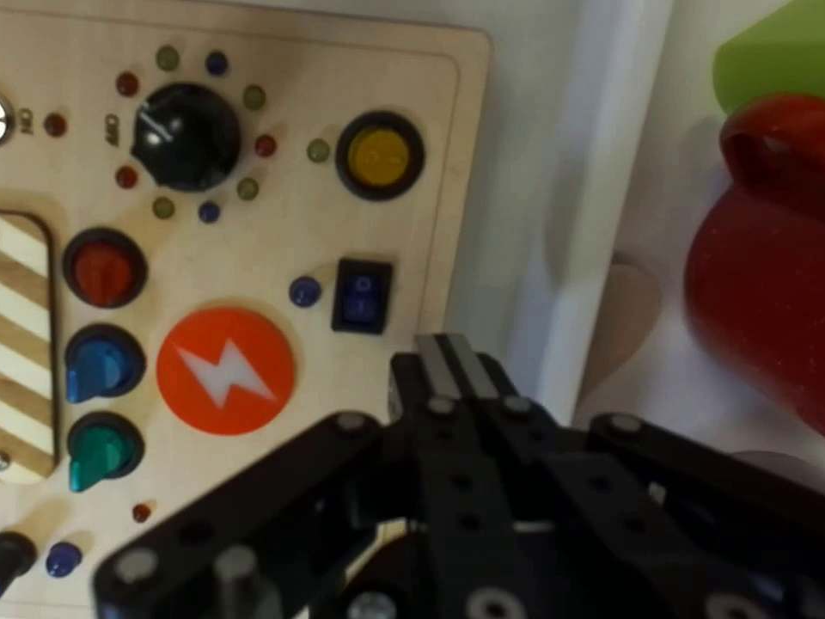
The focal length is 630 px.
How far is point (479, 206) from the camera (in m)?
0.197
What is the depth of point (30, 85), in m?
0.157
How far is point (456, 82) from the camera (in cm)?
15.8
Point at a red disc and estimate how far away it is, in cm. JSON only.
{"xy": [101, 263], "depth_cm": 16.9}
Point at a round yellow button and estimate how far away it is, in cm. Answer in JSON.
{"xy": [380, 149], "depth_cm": 16.1}
